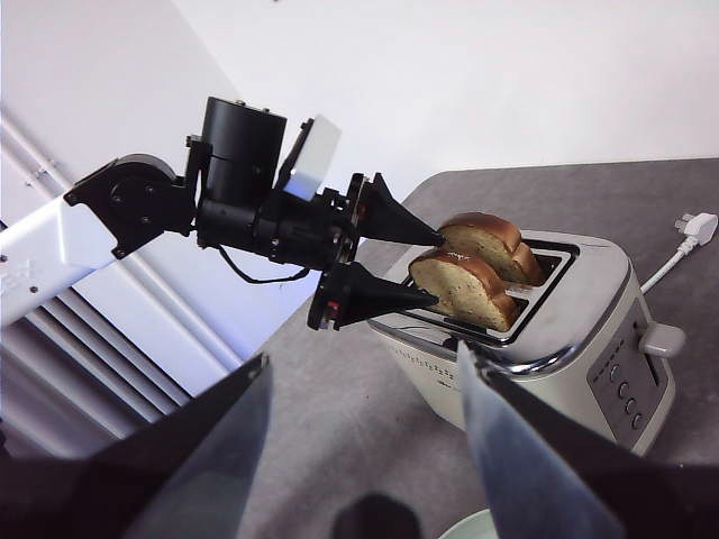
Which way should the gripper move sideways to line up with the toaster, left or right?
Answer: Right.
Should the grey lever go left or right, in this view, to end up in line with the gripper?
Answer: Left.
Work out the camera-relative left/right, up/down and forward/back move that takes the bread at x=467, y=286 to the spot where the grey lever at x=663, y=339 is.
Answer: 141 millimeters to the right / 39 millimeters down / 47 millimeters back.
